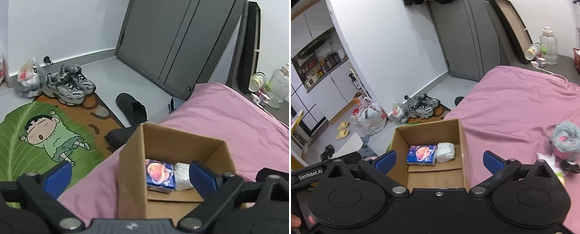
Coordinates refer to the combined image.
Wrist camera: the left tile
What's the depth to the green cartoon rug at column 36, row 140 (meters)?

Approx. 0.838 metres

What's the depth to the grey door at column 183, row 13 (meters)?

Approx. 1.218 metres

What's the depth to the box at column 134, row 179 (meters)?

Approx. 0.251 metres

What's the depth to the tissue pack at column 160, row 174 (meters)?

Approx. 0.323 metres

